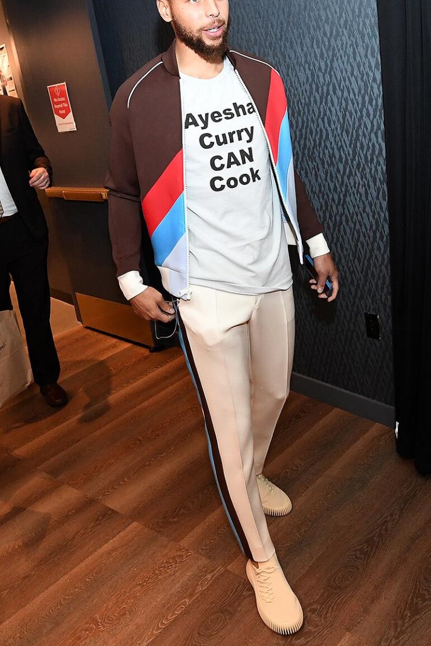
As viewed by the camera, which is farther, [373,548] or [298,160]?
[298,160]

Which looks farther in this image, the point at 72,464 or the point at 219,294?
the point at 72,464

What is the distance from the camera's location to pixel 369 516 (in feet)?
6.89

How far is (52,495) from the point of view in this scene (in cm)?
248

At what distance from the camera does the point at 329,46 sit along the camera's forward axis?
7.18 feet

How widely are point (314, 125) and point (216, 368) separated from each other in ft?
3.79

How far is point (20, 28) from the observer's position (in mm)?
3416

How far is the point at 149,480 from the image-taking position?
247 cm

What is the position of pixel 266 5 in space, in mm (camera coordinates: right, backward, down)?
(185, -2319, -1159)

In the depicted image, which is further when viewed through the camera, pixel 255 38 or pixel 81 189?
pixel 81 189

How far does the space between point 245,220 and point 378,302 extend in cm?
100

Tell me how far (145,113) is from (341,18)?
0.94 meters

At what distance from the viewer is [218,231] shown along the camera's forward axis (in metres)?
1.62

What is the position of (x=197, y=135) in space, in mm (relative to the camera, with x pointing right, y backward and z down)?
(-44, -1560, -458)

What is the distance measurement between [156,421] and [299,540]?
979 millimetres

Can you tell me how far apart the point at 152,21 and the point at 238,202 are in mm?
1650

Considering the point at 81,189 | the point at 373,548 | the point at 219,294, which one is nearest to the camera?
the point at 219,294

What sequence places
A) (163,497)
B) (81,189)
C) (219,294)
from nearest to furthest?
1. (219,294)
2. (163,497)
3. (81,189)

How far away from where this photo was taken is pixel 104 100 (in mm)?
3069

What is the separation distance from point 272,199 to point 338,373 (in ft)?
3.95

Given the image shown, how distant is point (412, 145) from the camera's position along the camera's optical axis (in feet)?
6.27

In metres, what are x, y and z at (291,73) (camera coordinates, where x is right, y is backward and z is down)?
(0.28, -2.35, -0.92)

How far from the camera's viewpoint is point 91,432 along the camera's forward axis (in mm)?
2858
